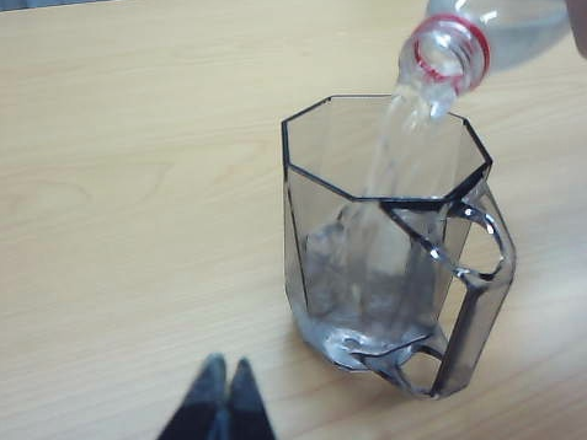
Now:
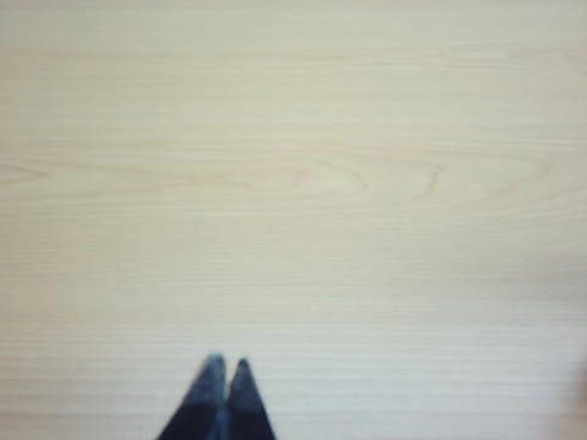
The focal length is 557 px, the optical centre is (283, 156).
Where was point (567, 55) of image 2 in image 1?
[289, 40]
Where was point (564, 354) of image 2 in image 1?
[267, 315]
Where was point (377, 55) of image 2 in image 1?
[111, 62]
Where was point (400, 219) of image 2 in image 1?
[124, 224]
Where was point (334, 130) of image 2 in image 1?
[59, 147]
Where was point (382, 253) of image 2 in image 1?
[102, 263]
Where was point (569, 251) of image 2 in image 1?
[278, 219]
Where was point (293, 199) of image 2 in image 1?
[8, 228]
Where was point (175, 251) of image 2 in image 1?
out of view
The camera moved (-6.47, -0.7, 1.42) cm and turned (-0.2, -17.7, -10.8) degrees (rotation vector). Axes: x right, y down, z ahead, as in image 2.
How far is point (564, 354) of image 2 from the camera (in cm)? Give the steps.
In image 1: (267, 315)
Lens distortion: small
Without the rotation = (267, 315) rotated by (0.2, 17.7, 10.8) degrees = (411, 328)
Disparity in x = 411 - 564 = -153 px
Pixels from centre = 411 - 283 = 128 px
Depth = (focal length × move right - pixels from centre × move ahead) / disparity = (557 × (-6.47) - 128 × 1.42) / (-153) = (-3603.79 - 181.76) / (-153) = -3785.55 / (-153) = 24.7 cm
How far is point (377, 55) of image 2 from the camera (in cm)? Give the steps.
In image 1: (111, 62)
Lens distortion: small
Without the rotation = (111, 62) rotated by (0.2, 17.7, 10.8) degrees = (307, 50)
Disparity in x = 307 - 377 = -70 px
Pixels from centre = 307 - 283 = 24 px
Depth = (focal length × move right - pixels from centre × move ahead) / disparity = (557 × (-6.47) - 24 × 1.42) / (-70) = (-3603.79 - 34.08) / (-70) = -3637.87 / (-70) = 52.0 cm
